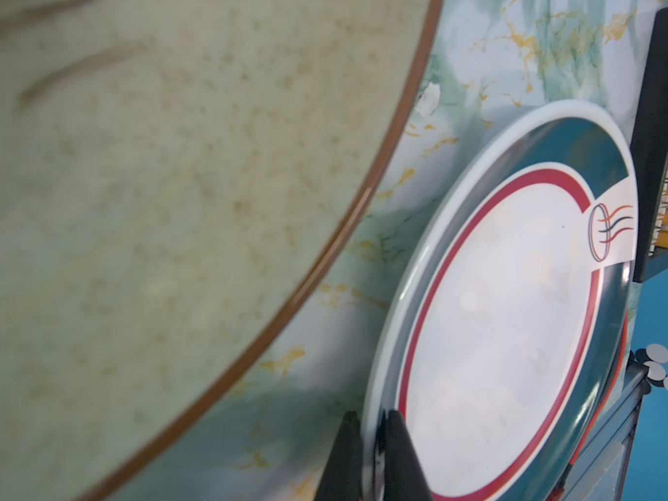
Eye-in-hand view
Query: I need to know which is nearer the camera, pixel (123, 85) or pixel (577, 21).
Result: Looks like pixel (123, 85).
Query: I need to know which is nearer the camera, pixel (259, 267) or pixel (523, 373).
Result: Looks like pixel (259, 267).
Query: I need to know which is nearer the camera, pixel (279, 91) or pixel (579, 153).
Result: Looks like pixel (279, 91).
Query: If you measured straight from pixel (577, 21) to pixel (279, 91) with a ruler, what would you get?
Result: Roughly 138 mm in a straight line.
